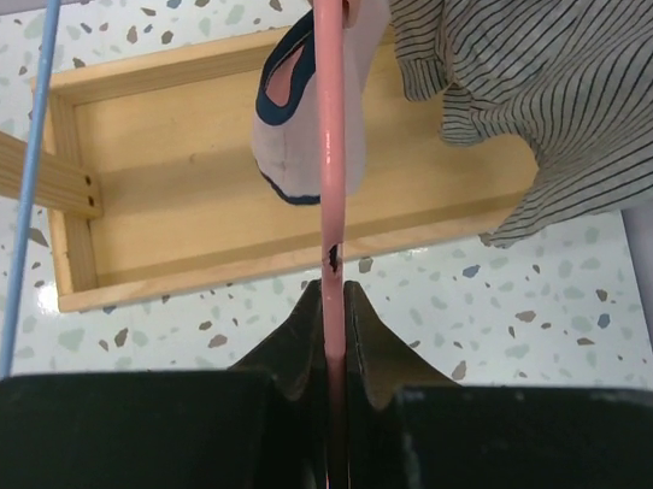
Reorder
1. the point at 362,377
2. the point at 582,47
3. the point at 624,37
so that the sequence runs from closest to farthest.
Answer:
the point at 362,377
the point at 624,37
the point at 582,47

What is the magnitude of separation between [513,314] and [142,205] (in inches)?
16.02

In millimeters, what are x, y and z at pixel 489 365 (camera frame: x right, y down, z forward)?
(168, 125, 485)

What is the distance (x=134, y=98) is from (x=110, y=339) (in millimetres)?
259

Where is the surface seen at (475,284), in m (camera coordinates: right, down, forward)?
(0.156, 0.042, 0.492)

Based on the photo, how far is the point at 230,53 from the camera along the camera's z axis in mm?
473

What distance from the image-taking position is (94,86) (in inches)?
19.06

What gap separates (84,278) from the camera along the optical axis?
47.8cm

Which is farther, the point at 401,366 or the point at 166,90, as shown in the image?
the point at 166,90

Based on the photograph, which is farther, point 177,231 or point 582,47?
point 177,231

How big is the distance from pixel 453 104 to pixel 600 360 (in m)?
0.31

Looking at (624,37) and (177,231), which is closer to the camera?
(624,37)

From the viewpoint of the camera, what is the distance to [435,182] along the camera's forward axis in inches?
19.57

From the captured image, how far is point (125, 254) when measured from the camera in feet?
1.65

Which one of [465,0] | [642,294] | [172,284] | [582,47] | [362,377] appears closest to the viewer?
[362,377]

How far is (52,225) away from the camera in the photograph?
46.0 cm

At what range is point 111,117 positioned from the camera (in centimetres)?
51.5

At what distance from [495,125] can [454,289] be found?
19.4 centimetres

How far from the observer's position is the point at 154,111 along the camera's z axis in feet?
1.69

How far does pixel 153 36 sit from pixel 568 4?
0.44 m

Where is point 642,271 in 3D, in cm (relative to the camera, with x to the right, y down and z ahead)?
(33.2, 2.9, 48.3)

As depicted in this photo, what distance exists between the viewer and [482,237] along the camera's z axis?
0.49 meters

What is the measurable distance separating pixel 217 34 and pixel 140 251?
9.99 inches
